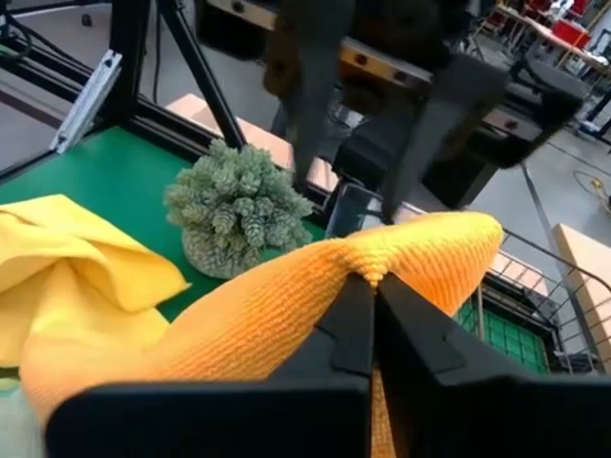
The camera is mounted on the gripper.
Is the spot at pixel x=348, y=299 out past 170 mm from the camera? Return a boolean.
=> False
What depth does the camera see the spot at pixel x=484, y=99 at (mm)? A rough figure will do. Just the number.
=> 174
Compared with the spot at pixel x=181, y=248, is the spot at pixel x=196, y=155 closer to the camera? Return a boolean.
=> False
